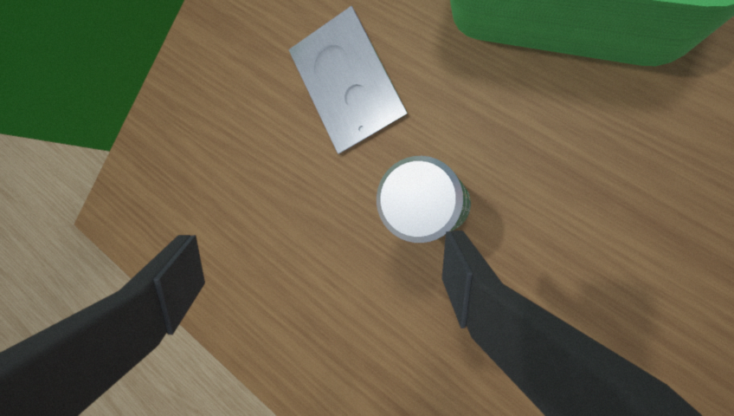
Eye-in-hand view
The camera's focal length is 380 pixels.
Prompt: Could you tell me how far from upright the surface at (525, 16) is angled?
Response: 0°

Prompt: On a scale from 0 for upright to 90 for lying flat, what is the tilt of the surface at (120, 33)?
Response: 0°

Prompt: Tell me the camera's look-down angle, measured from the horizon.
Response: 73°

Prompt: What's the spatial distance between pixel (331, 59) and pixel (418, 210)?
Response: 0.228 m

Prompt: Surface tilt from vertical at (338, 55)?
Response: 90°

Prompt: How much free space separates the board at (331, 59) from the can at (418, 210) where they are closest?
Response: 0.063 m

